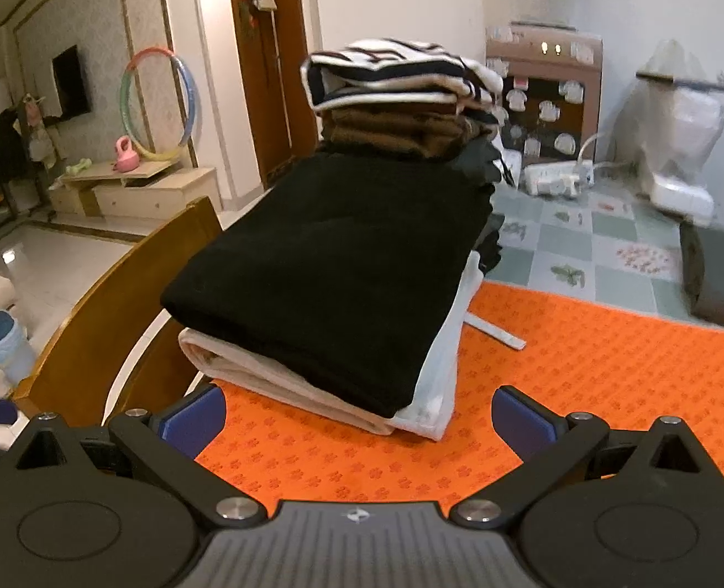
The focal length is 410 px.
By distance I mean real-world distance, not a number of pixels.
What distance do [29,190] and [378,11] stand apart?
453.7cm

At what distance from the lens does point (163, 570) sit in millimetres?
40

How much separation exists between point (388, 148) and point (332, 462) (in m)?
0.360

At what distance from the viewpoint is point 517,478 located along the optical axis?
64mm

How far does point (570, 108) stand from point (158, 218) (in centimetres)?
266.3

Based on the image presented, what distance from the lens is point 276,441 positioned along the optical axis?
367 millimetres

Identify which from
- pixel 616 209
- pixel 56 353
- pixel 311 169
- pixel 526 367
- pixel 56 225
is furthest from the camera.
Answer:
pixel 56 225

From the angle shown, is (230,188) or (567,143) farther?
(230,188)

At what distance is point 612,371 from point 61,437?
0.479 m

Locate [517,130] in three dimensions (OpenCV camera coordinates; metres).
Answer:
(0.361, -0.379, 0.858)

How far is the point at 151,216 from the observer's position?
265.9 centimetres

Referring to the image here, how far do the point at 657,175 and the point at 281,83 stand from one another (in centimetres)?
336.6

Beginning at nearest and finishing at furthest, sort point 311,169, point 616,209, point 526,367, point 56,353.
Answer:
point 56,353 < point 526,367 < point 311,169 < point 616,209

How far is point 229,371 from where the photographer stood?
0.428 meters

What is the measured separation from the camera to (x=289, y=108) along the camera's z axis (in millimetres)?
3424

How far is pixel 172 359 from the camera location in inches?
20.84

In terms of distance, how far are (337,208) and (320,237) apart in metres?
0.060

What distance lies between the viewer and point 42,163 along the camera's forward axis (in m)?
3.273

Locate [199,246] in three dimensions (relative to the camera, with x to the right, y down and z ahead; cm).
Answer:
(-24.4, -7.2, 58.5)

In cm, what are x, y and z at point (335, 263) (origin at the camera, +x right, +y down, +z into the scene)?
(-2.3, -2.7, 35.8)

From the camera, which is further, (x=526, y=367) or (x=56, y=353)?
(x=526, y=367)

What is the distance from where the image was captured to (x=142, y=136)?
274.0 centimetres
